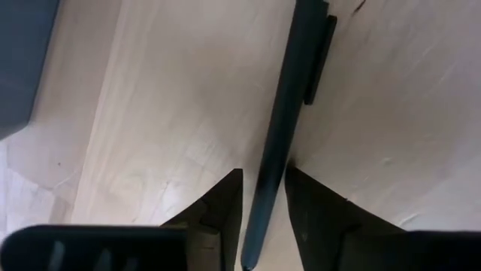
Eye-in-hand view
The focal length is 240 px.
(1) how much do we translate the arm in the plane normal to the approach direction to target the clip seen at (321,60)
I need it in cm. Roughly is fine.
Solution: 1 centimeter to the right and 5 centimeters up, roughly.
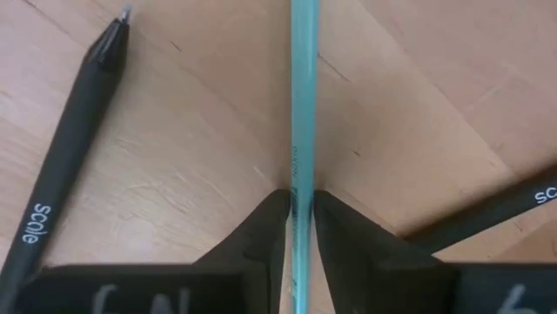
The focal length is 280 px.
(2) how much do we translate the arm in the plane normal to the approach direction to target the black pen seen at (60,188)
I need it in cm. Roughly is fine.
Solution: 8 centimeters to the left and 1 centimeter up, roughly.
